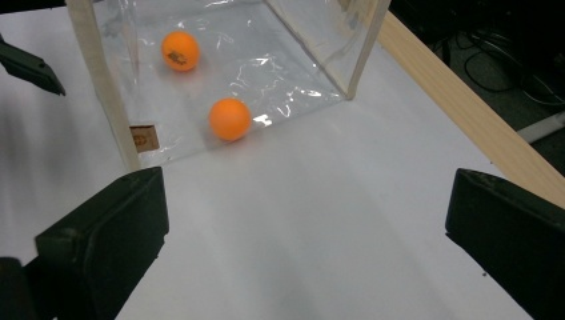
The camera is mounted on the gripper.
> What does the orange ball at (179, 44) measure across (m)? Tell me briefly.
Just about 0.039 metres.
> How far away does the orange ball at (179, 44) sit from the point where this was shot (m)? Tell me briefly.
0.308 metres.
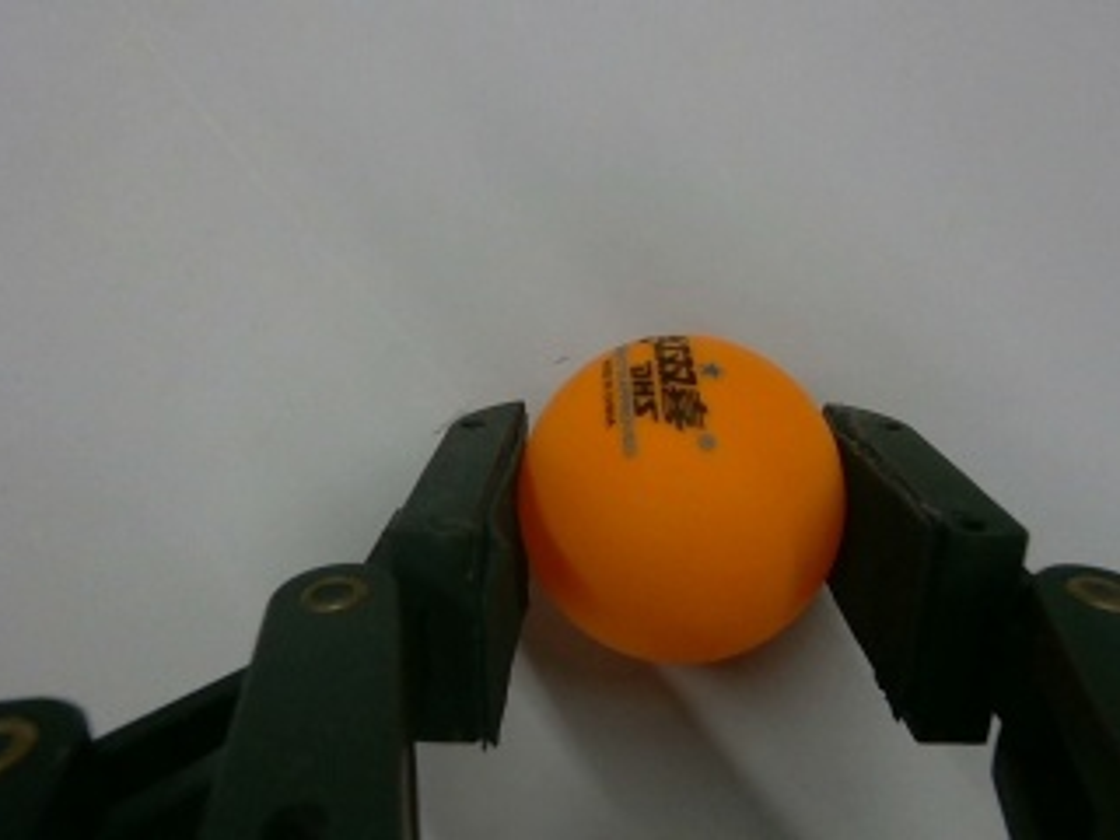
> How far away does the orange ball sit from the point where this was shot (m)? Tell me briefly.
0.064 metres.
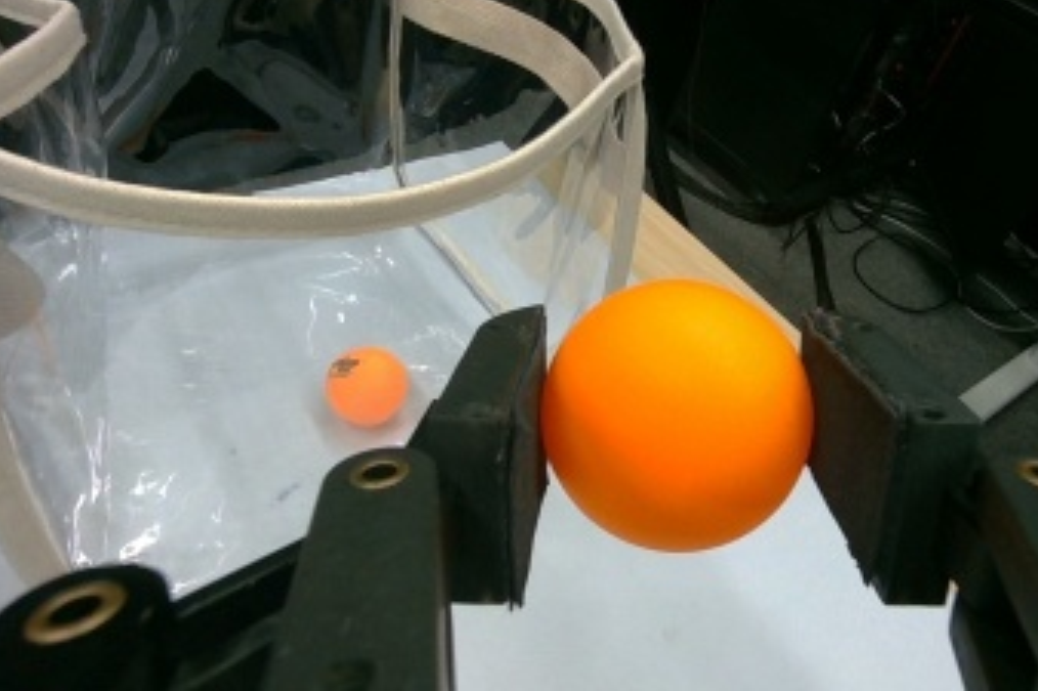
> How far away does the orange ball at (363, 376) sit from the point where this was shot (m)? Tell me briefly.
0.328 metres.
